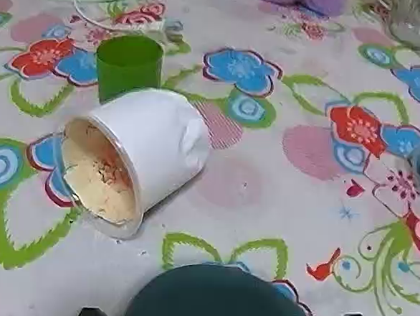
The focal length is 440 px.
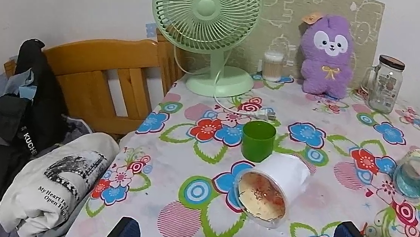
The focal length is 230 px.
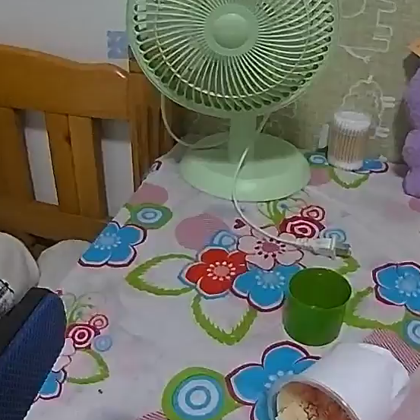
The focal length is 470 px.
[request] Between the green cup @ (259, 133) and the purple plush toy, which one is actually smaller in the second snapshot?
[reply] green cup
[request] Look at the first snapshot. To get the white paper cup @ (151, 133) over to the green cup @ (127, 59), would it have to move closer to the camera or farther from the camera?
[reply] farther
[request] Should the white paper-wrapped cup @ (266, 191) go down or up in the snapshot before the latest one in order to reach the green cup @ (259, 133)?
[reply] up
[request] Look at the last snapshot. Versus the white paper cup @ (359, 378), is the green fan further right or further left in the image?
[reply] left
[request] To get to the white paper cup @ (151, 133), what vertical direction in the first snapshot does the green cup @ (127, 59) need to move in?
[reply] down
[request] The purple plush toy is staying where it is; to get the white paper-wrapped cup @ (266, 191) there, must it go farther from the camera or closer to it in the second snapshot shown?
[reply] farther
